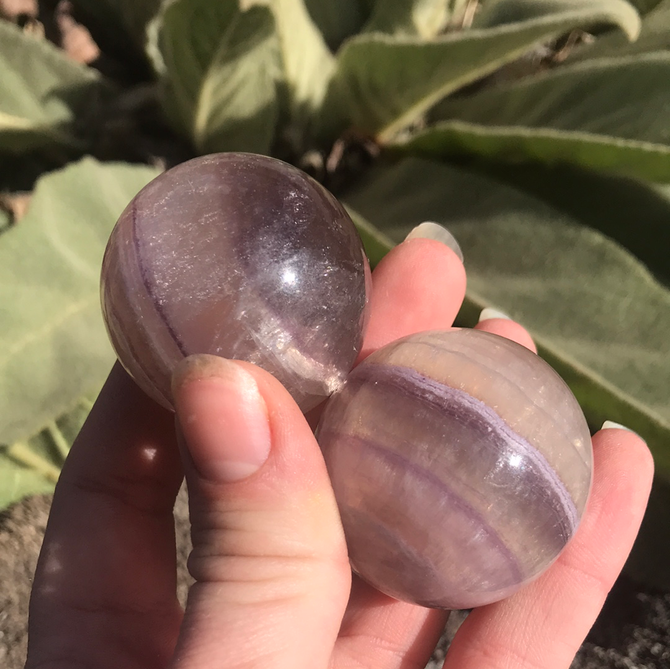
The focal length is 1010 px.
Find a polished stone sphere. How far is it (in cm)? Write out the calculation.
Location: (455, 466)
Edges: (445, 332), (466, 607)
Apparent size = sqrt((466 - 445)^2 + (607 - 332)^2) = 276 px
True size: about 4.1 cm
Distance from the camera = focal length * true size / apparent size = 1010 * 4.1 / 276 = 15.0 cm
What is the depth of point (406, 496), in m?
0.15
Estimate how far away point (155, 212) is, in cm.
15.0
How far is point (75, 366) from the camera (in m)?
0.20
